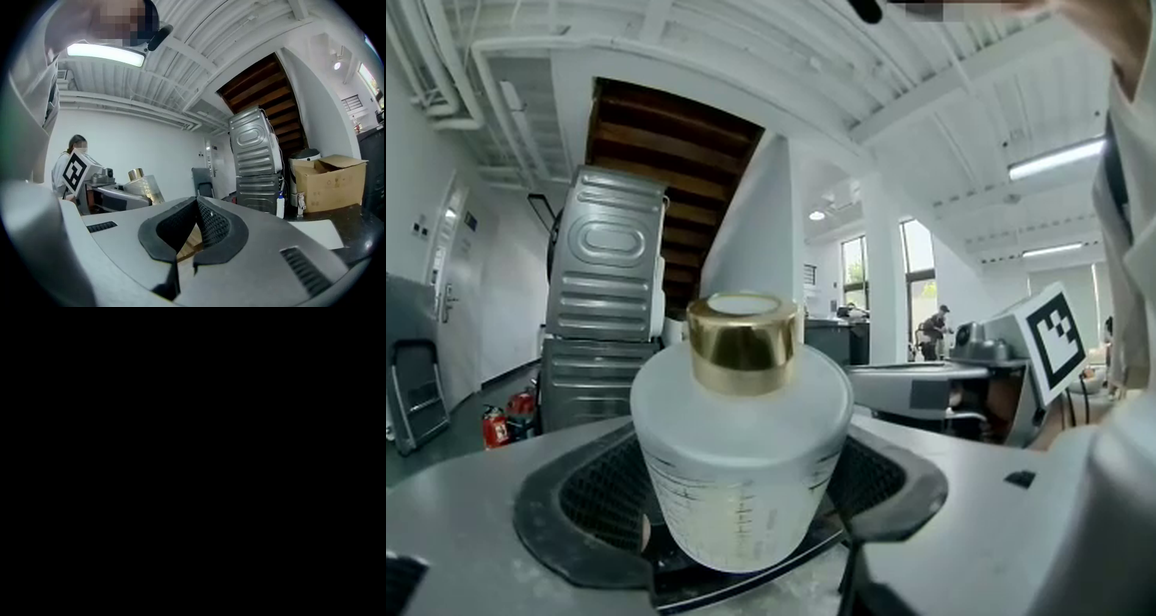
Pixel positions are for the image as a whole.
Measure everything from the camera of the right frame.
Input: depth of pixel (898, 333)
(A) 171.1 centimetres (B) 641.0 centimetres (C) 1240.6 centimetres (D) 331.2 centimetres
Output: (A) 171.1 centimetres
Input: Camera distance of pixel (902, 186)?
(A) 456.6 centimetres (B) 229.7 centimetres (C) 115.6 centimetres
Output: (B) 229.7 centimetres
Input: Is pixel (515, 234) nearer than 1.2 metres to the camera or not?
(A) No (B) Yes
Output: (A) No
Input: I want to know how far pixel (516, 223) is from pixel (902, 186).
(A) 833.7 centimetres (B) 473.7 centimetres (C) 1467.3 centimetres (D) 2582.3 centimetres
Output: (B) 473.7 centimetres
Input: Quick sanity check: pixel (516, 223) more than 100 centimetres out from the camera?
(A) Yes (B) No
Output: (A) Yes
